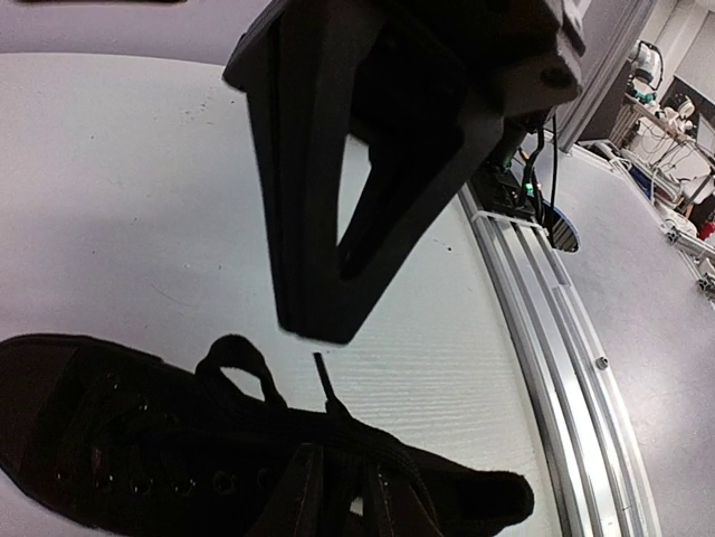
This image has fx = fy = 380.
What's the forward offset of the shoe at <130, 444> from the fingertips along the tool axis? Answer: 1.2cm in the pointing direction.
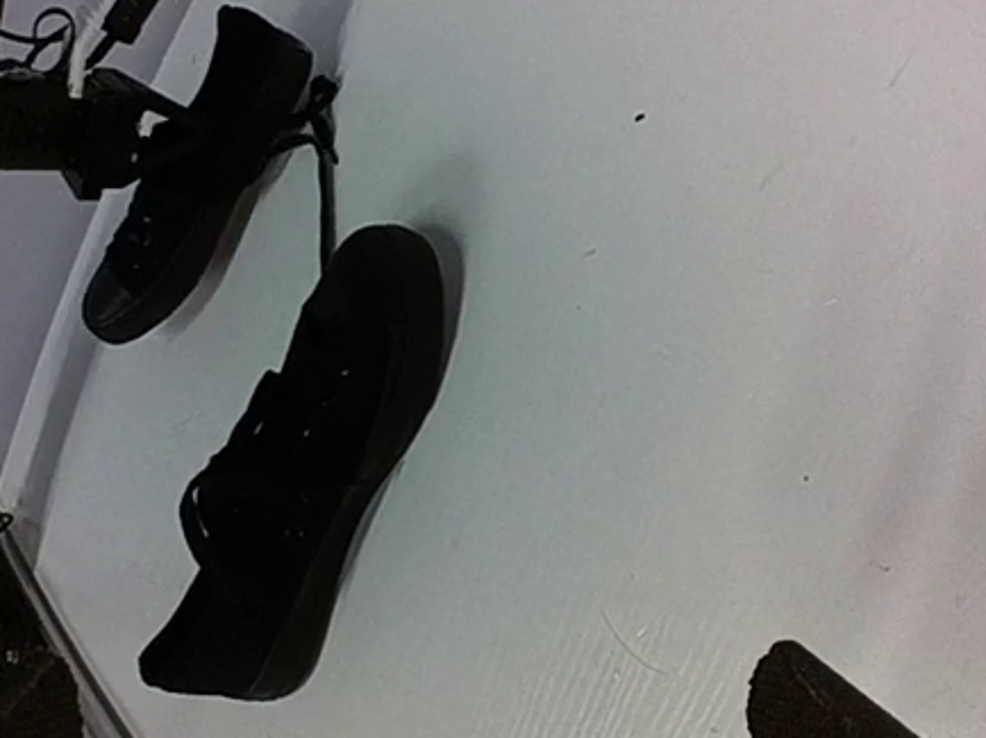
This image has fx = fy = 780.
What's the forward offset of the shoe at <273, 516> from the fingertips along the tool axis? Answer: 21.2cm in the pointing direction.
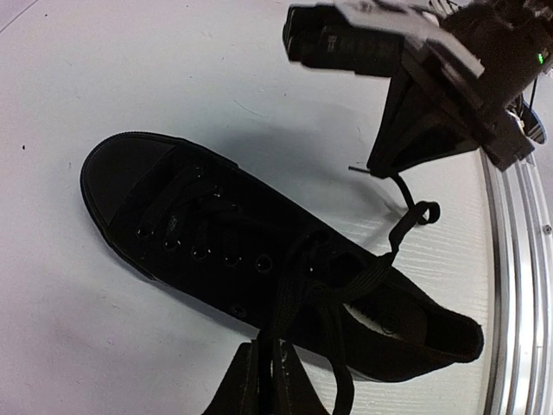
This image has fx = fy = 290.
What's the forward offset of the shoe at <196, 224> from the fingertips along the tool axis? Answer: 6.4cm in the pointing direction.
